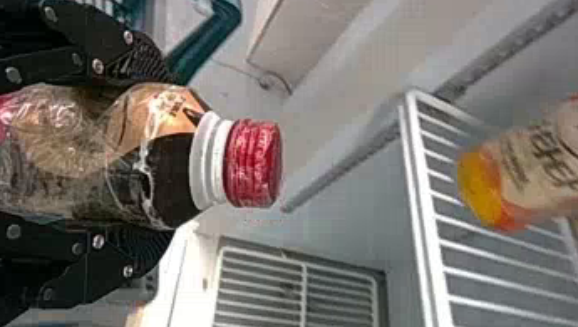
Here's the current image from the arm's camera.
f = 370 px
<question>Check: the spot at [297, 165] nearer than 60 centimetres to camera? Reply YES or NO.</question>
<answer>YES.</answer>
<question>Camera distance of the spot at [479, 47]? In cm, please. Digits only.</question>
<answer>26.0</answer>
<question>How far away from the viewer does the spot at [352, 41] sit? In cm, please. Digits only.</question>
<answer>28.6</answer>
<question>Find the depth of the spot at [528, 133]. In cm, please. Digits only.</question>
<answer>21.6</answer>
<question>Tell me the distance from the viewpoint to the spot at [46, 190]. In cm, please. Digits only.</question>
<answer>14.1</answer>
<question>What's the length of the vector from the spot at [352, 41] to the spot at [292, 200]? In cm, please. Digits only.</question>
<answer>27.0</answer>
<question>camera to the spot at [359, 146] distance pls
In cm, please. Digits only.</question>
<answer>37.9</answer>
